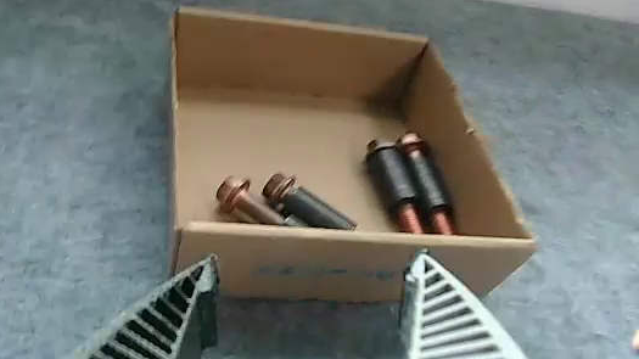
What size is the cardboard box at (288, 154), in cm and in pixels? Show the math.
True size ≈ 16.0 cm
Edge pixels: (174, 151), (490, 162)
Apparent size = √((490 - 174)² + (162 - 151)²) = 316 px
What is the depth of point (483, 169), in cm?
27.3
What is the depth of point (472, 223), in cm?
27.8
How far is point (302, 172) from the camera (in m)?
0.301
